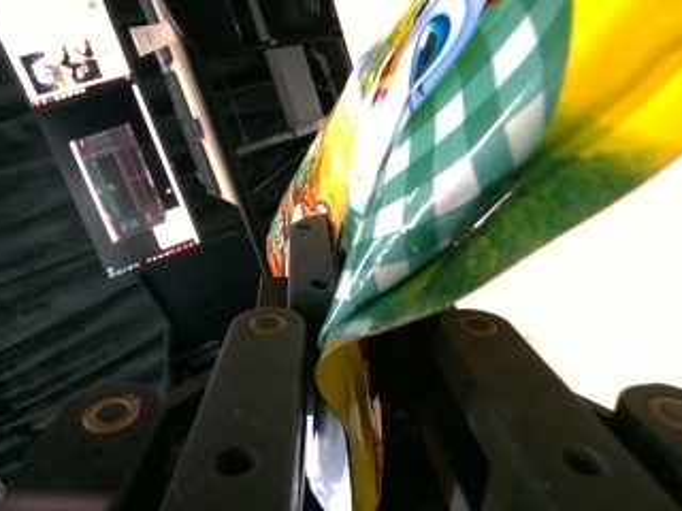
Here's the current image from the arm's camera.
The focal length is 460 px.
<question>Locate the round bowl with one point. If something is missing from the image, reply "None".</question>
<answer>None</answer>
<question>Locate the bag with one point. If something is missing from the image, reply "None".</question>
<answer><461, 139></answer>
